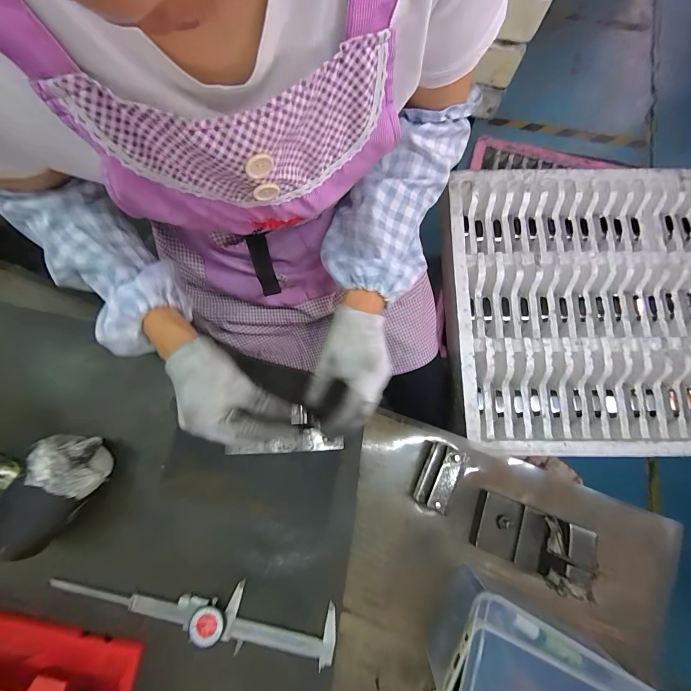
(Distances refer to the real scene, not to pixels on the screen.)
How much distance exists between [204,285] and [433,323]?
0.379m

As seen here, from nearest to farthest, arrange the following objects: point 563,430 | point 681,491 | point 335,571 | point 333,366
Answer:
point 333,366, point 335,571, point 563,430, point 681,491

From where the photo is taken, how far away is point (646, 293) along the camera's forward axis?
2.100 feet

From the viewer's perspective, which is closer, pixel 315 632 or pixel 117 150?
pixel 117 150

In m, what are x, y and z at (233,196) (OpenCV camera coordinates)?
(-0.087, -0.116, 0.253)

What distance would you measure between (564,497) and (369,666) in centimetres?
30.1

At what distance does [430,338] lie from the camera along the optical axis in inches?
22.47

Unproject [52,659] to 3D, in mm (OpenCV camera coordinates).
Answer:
(-313, 336, 349)

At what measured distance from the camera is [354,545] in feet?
1.273

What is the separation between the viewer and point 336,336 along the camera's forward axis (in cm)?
33.5

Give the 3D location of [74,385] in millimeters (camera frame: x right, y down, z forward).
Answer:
(-353, 52, 426)

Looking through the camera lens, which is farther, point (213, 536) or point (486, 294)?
point (486, 294)

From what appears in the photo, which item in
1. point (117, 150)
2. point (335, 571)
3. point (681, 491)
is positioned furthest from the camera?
point (681, 491)

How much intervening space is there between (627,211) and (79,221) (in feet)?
3.019

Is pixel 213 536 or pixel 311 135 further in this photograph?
pixel 213 536

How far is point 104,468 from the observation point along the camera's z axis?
371mm

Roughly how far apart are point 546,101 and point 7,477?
2402 mm

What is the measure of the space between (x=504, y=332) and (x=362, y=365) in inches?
16.69

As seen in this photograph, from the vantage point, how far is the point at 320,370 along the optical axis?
0.342 meters

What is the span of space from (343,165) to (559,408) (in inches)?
22.58

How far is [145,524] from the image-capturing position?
0.393 m

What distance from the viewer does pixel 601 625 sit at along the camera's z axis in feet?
1.202

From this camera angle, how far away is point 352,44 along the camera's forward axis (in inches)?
7.78
